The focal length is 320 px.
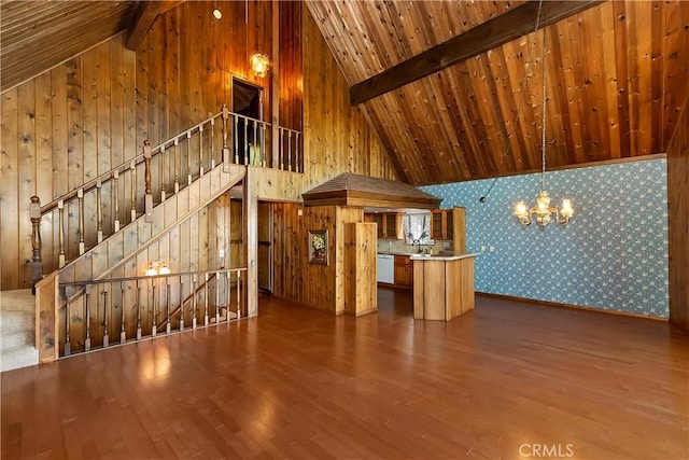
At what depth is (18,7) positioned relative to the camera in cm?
275

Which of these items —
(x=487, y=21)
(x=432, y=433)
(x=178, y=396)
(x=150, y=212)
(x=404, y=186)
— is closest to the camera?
(x=432, y=433)

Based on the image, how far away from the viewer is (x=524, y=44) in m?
5.08

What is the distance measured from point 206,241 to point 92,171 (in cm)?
216

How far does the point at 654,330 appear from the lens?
16.4ft

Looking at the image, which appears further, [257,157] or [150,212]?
[257,157]

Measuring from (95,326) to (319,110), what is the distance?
5917 mm

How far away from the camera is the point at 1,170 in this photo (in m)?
4.31

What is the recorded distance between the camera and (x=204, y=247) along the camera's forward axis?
6.32 meters

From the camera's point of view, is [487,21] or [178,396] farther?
[487,21]

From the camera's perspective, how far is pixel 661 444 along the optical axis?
2.32 meters

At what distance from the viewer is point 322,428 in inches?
98.6

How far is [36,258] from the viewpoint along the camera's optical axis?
378 cm

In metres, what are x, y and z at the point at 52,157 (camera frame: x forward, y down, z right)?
(4.68, -1.07, -4.32)

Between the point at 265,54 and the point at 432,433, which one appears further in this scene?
the point at 265,54

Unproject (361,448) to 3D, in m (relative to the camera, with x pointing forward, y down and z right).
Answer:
(2.26, 1.56, 0.12)

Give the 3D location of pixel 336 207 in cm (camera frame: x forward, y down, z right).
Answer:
(607, -43, -15)

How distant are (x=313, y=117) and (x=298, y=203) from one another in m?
2.00

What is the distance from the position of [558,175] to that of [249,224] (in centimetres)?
634

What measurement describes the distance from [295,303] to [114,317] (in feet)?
10.5

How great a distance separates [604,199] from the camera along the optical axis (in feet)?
19.9

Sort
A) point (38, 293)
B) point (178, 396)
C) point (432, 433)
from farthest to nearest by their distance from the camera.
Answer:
1. point (38, 293)
2. point (178, 396)
3. point (432, 433)

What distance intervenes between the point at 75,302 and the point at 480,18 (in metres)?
7.91
